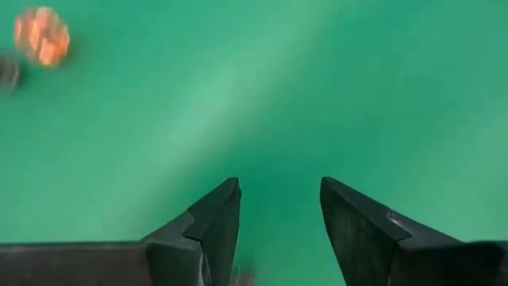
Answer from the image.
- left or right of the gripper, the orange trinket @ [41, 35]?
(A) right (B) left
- B
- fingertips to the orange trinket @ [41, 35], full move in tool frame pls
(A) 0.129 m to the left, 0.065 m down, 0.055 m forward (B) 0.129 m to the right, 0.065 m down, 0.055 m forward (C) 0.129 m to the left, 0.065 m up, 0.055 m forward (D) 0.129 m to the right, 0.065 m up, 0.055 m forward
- C
